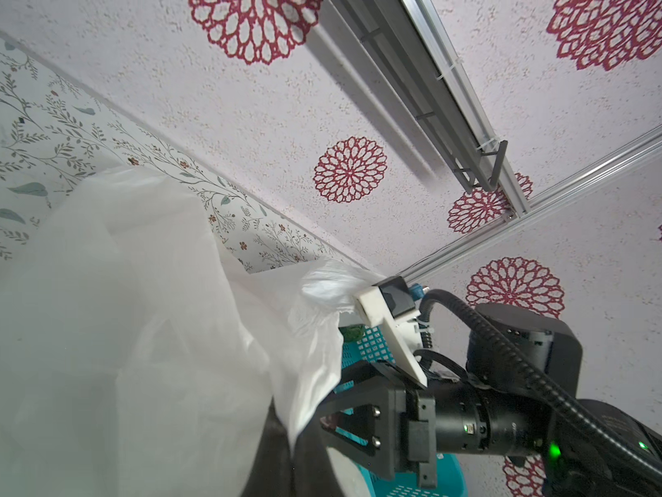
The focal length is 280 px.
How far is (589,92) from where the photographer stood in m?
0.62

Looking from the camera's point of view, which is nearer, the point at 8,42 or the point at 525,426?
the point at 525,426

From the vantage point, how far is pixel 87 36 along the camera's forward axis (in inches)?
14.38

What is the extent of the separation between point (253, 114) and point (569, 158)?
0.74m

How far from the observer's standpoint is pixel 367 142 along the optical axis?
0.61m

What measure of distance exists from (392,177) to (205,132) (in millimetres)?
437

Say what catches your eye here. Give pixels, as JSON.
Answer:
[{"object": "crinkled white plastic bag", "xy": [113, 322]}]

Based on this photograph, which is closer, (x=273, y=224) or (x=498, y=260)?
(x=273, y=224)

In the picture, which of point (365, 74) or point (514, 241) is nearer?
point (365, 74)

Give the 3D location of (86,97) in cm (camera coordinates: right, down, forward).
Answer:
(-37.6, -21.8, 37.7)

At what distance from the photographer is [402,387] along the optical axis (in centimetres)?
22.5

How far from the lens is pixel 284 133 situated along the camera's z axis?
556mm

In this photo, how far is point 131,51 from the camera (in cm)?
39.2

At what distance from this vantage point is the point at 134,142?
16.11 inches

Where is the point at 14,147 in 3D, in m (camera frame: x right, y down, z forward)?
(-0.364, -0.109, 0.270)

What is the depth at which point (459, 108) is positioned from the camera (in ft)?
1.82

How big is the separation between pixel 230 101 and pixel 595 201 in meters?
0.89

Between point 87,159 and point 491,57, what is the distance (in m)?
0.66
